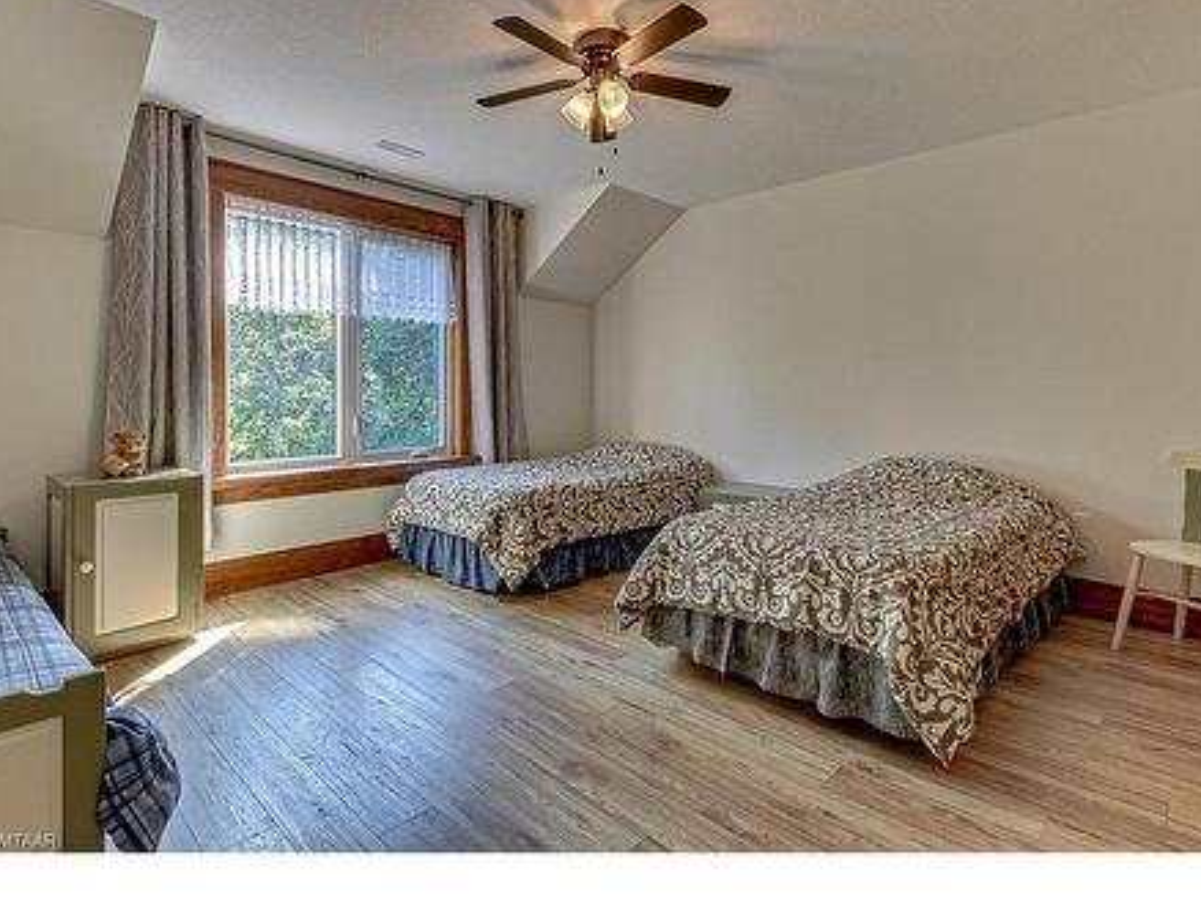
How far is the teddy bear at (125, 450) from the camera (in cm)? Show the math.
Endpoints: (125, 428), (124, 477)
True size ≈ 21.7 cm
Size in the image = √((125 − 124)² + (477 − 428)²) = 49 px
Focal length ≈ 620 px
Distance = focal length × true size ÷ size in the image = 620 × 21.7 ÷ 49 = 274.6 cm
